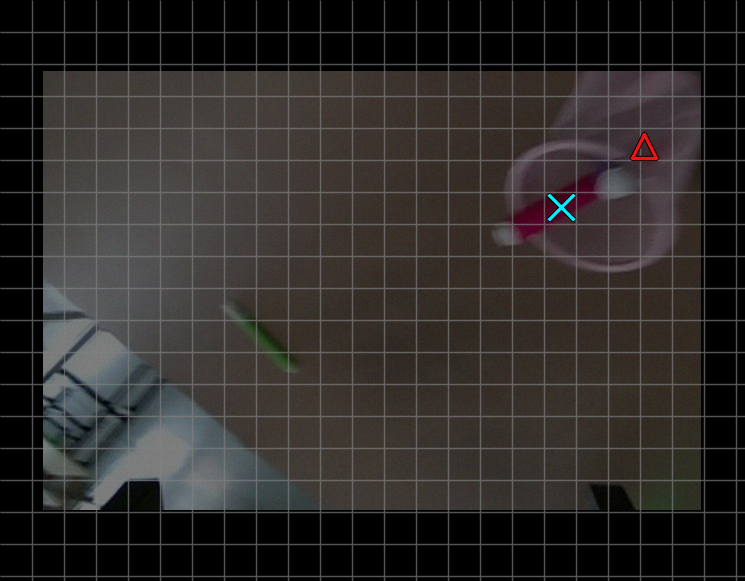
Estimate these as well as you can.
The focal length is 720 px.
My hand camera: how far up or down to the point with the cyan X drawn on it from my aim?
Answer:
50 mm up
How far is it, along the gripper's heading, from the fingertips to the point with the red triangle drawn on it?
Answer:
201 mm
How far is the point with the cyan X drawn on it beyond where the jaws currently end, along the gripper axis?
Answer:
234 mm
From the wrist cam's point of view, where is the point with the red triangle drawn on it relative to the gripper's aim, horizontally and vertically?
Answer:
119 mm right, 83 mm up
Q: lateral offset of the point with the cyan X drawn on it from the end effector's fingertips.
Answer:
85 mm right
